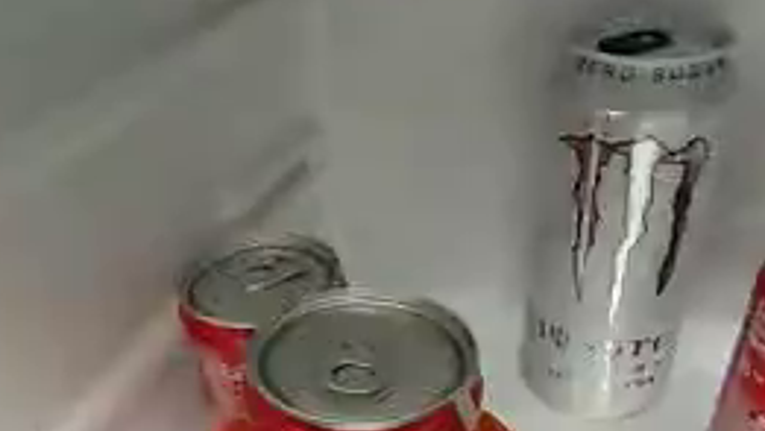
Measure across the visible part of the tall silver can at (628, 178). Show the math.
Physical size: about 15.8 cm
Opposite edges: (587, 418), (656, 22)
Size in pixels = sqrt((656 - 587)^2 + (418 - 22)^2) = 402 px
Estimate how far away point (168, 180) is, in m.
0.243
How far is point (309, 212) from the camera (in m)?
0.344
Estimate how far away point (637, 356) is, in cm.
28.4
